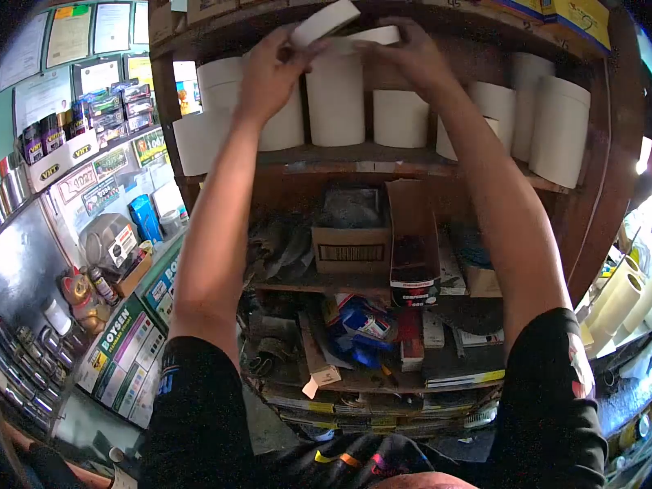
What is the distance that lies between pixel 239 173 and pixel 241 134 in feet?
0.143

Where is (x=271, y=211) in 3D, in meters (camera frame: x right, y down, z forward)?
(-0.120, -0.074, 0.547)

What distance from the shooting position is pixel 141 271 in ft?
2.842

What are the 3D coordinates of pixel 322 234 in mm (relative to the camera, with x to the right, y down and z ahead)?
(-7, -18, 465)

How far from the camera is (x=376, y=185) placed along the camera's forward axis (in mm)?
495

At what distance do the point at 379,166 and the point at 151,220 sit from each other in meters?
1.137

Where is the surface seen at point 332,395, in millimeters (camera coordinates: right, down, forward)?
(17, 427, 615)

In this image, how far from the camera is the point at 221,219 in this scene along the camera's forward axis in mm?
256

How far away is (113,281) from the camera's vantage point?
703mm

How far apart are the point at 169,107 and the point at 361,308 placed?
1.843 feet

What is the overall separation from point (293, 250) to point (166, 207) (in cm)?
101.8

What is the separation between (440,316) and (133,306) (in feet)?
3.965

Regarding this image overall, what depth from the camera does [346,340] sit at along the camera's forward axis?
531 millimetres

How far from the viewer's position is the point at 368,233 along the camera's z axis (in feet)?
1.524

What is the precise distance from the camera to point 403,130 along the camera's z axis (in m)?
0.364

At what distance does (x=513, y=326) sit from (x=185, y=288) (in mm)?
357

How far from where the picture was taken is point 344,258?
0.482 metres

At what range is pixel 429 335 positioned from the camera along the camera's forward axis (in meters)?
0.538
